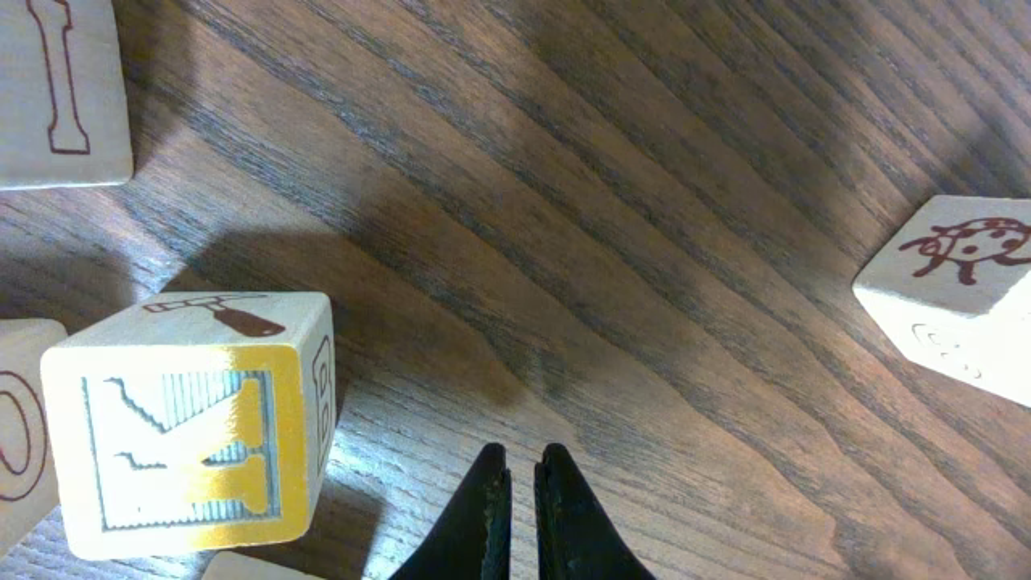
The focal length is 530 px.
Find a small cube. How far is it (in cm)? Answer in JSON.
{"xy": [943, 287], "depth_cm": 10.2}
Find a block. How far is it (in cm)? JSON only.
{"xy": [187, 385], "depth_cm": 6.6}
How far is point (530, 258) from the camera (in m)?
0.103
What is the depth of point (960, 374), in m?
0.113
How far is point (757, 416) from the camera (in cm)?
12.3
